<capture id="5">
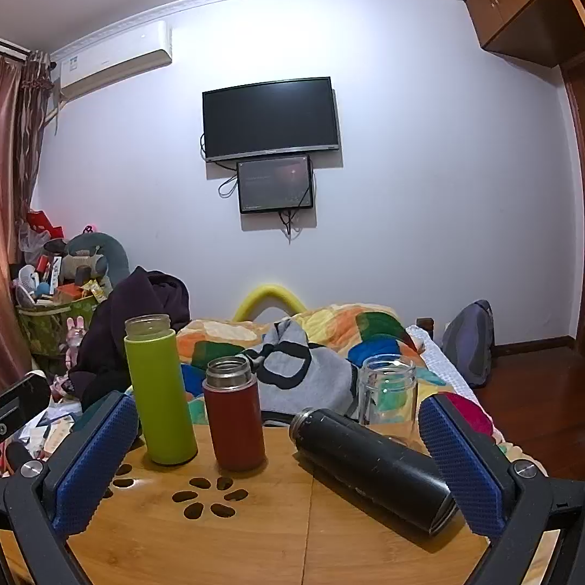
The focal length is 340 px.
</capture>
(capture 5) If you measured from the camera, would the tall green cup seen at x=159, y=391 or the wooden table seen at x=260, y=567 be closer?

That's the wooden table.

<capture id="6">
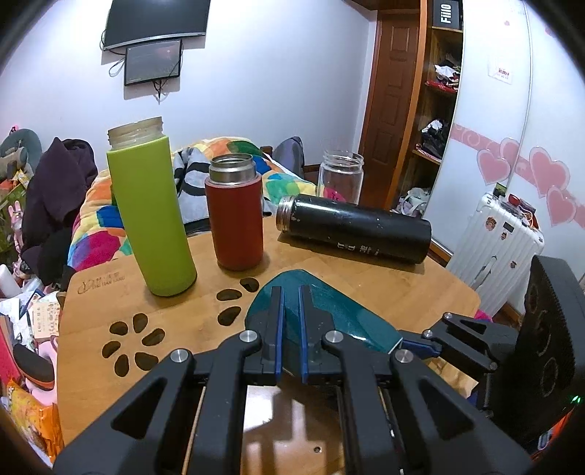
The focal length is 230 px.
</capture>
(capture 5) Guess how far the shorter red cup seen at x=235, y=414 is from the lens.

About 339 mm from the camera.

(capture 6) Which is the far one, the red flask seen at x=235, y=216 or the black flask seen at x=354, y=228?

The black flask, it's more distant.

